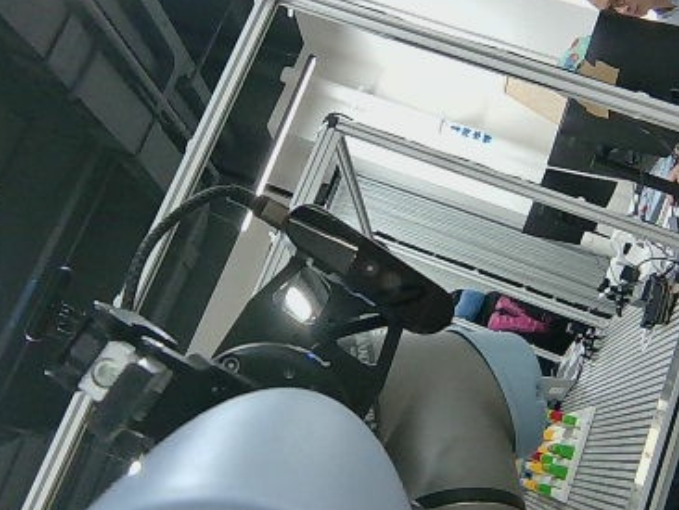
the spot at [433, 410] depth value (centimetres): 46.4
the spot at [479, 377] distance from the spot at [676, 416] (centimetres): 143.8
the spot at [329, 158] depth (from camera) (centimetres): 214.7
the spot at [650, 459] range from camera (centimetres): 174.4
the spot at [390, 299] distance from viewpoint (centimetres): 37.7
the spot at [676, 416] camera depth (centimetres): 175.9
